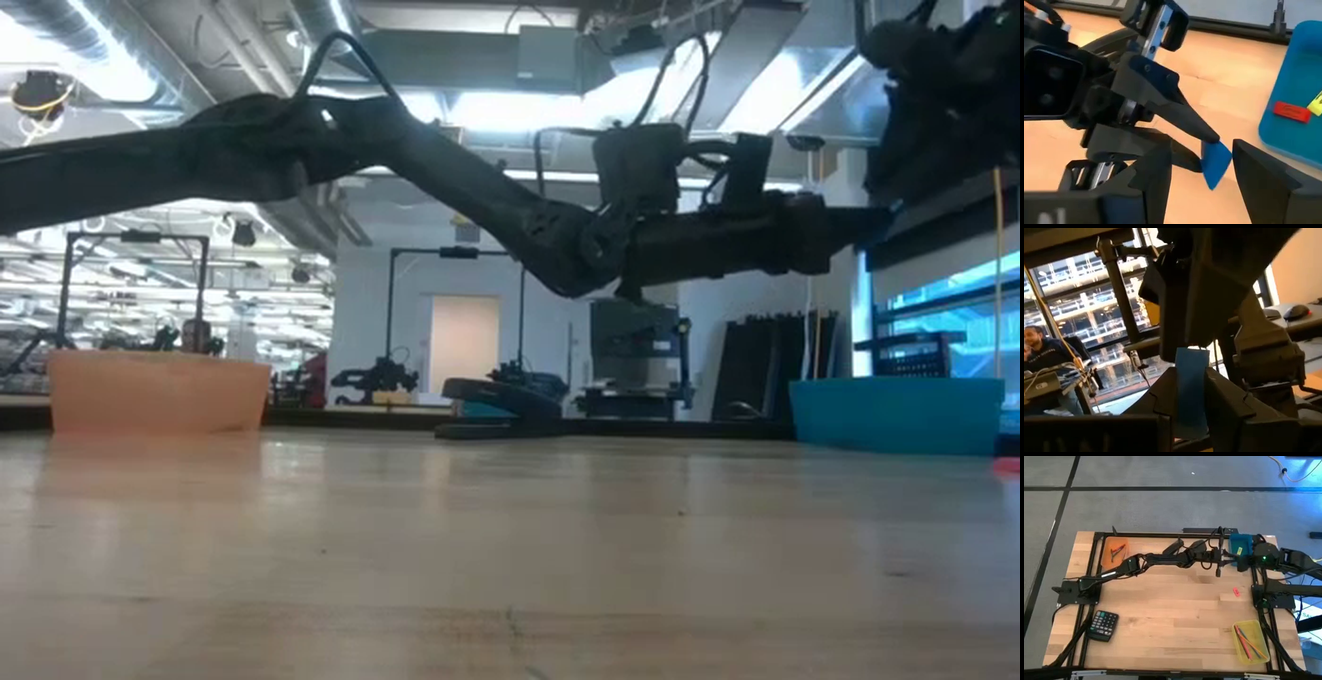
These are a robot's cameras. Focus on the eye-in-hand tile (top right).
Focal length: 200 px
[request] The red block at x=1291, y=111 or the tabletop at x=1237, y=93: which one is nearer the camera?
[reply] That would be the red block.
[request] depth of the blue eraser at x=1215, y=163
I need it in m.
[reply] 0.114 metres, roughly.
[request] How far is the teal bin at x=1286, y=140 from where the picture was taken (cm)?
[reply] Close to 28.6 centimetres.
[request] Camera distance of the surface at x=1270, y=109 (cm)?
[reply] 29.8 centimetres, roughly.
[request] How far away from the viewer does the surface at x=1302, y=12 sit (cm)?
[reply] 34.3 centimetres from the camera.
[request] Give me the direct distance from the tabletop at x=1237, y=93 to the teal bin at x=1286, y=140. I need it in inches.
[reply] roughly 4.2 inches
